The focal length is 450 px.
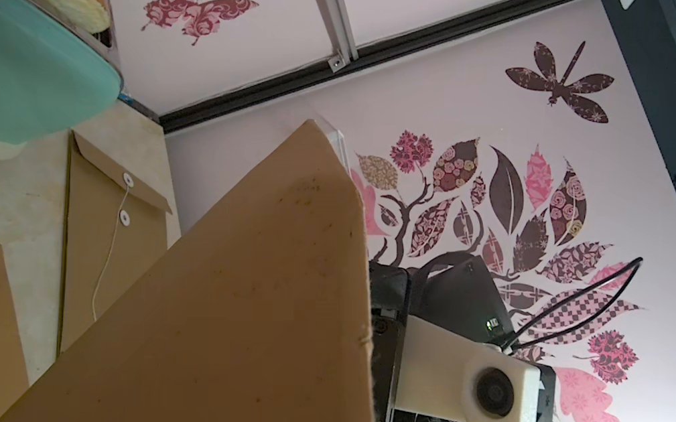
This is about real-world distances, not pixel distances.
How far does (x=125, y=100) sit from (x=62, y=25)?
1.527ft

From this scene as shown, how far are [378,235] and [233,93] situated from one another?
42.3 centimetres

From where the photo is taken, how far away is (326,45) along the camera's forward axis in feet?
2.96

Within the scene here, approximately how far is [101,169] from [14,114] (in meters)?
0.25

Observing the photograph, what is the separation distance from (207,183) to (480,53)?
625 millimetres

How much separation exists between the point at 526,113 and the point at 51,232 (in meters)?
0.82

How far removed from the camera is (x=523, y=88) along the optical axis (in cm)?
89.5

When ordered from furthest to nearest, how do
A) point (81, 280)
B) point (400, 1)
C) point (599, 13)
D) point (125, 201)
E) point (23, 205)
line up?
1. point (599, 13)
2. point (400, 1)
3. point (125, 201)
4. point (81, 280)
5. point (23, 205)

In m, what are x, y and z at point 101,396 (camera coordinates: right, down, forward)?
(-0.084, 0.062, 0.160)

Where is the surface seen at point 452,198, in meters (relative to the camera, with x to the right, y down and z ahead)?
(0.226, -0.023, 0.883)

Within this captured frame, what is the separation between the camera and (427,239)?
87.9cm

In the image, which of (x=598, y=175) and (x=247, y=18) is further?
(x=598, y=175)

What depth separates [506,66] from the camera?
2.983ft

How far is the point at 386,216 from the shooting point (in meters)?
0.90

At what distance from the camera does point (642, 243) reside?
0.81 m

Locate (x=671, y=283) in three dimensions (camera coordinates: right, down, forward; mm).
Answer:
(588, 120, 787)

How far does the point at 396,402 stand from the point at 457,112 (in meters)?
0.75

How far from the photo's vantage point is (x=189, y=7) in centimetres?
70.9

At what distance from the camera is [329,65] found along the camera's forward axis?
0.94 meters

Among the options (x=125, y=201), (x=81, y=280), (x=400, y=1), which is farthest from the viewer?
(x=400, y=1)

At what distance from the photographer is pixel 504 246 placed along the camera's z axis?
85.2cm

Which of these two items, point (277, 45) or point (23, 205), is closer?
point (23, 205)

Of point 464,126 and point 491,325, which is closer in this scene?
point 491,325
